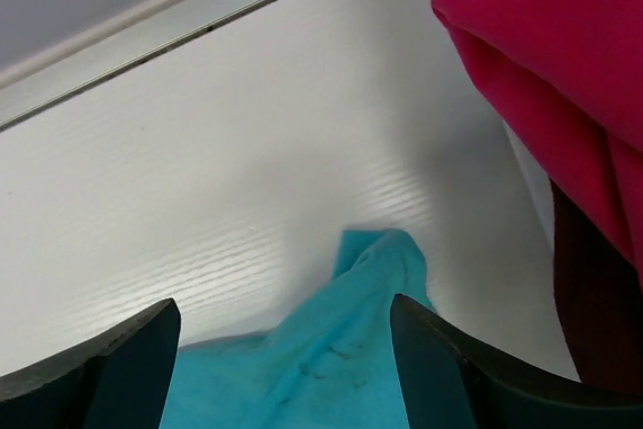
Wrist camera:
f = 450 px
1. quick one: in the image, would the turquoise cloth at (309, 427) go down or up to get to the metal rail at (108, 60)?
up
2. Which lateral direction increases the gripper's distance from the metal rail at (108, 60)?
right
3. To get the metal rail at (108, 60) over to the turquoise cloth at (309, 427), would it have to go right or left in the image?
right
